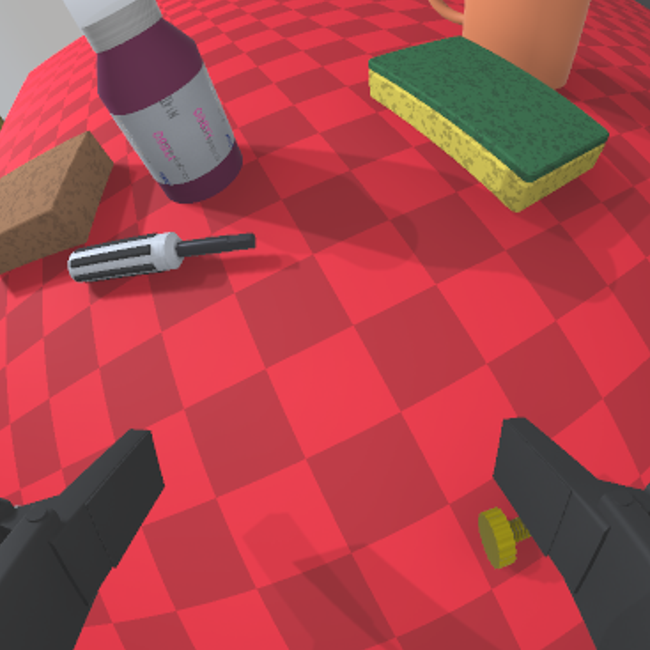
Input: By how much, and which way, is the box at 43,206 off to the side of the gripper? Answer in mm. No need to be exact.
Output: Looks like 146mm to the left.
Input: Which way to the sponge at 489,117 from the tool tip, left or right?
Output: Right!
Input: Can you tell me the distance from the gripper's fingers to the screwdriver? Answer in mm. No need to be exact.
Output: It's 111mm.
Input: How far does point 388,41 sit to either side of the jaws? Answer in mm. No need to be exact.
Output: Something like 47mm to the right.
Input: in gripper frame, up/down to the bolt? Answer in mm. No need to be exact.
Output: Should be 20mm down.
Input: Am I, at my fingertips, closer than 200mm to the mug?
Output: no
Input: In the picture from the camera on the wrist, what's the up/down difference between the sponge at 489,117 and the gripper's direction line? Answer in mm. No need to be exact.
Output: 116mm up in the wrist view.
